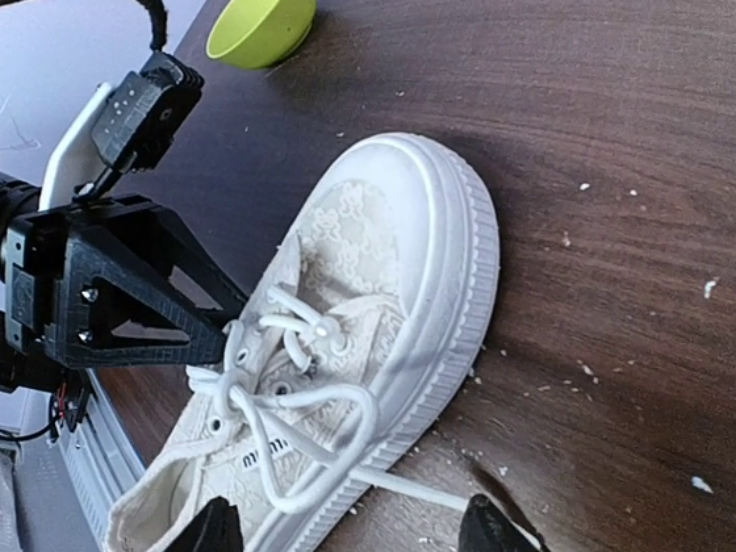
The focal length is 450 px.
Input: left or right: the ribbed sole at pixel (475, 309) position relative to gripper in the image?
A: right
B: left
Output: A
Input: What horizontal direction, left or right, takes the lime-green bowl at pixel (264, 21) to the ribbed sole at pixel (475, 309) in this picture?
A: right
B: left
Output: A
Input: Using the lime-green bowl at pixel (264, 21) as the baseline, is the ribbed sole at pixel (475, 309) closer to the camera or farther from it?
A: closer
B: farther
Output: A
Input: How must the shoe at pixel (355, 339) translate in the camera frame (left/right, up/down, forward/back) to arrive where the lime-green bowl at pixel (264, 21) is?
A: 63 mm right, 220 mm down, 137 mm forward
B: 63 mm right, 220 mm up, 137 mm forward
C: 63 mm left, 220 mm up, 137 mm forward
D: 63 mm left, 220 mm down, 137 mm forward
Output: C
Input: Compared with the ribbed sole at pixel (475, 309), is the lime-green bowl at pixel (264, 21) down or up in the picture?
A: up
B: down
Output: A
